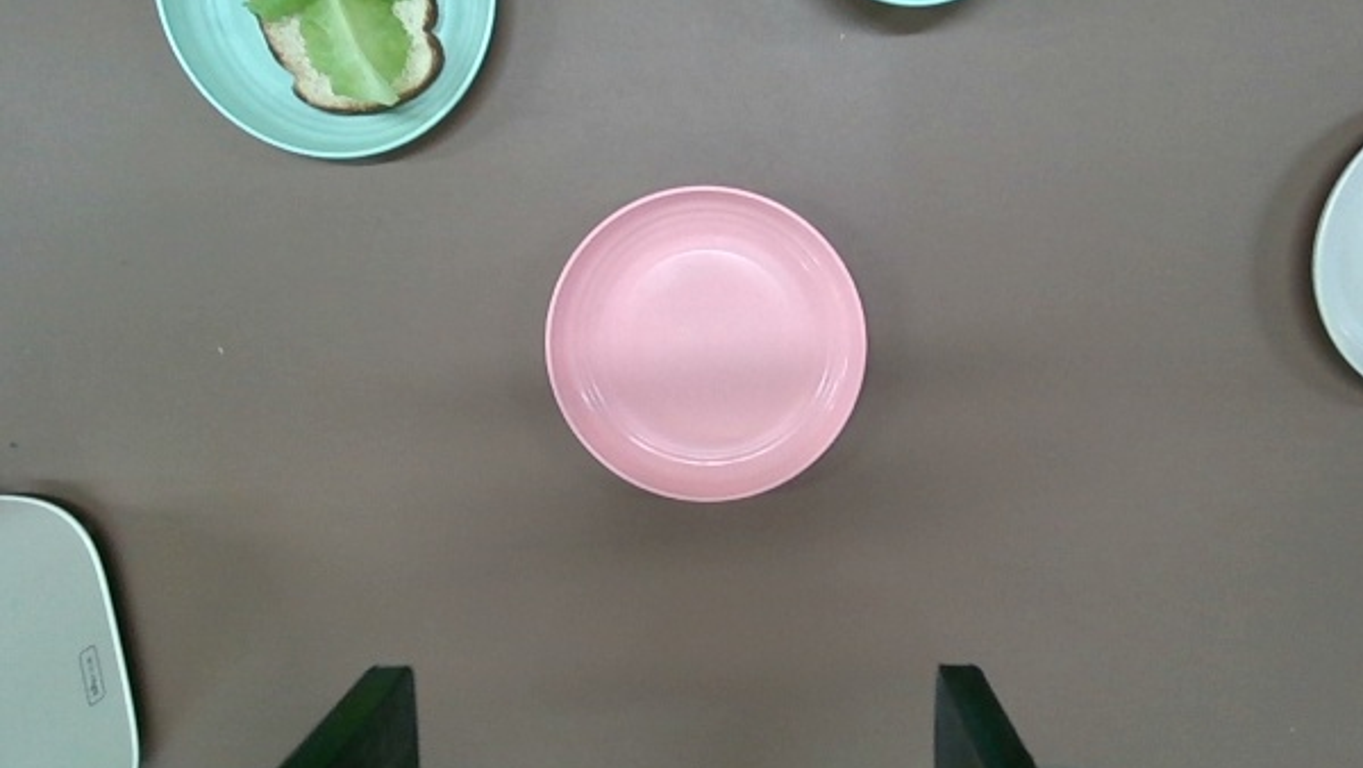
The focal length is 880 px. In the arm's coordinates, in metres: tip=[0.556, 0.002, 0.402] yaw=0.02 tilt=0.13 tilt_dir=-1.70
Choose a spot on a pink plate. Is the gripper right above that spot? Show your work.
Pink plate: pixel (705, 330)
Spot straight below the gripper: (729, 315)
Error right in the image: about -0.016 m
Error up in the image: about -0.009 m
Image right, in the arm's axes = (cos(yaw), sin(yaw)) = (cos(0.02), sin(0.02)) = (1.000, 0.020)
Image up, in the arm's axes = (-sin(yaw), cos(yaw)) = (-0.020, 1.000)
Move = error right * image right + error up * image up = -0.016 * (1.000, 0.020) + (-0.009) * (-0.020, 1.000) = (-0.016, -0.009) m
New position = tip + move = (0.556, 0.002) + (-0.016, -0.009) = (0.540, -0.007) m
Length of the move = sqrt((-0.016)^2 + (-0.009)^2) = 0.018 m
Lined up (within 0.02 m)? 0.018 < 0.02, so yes
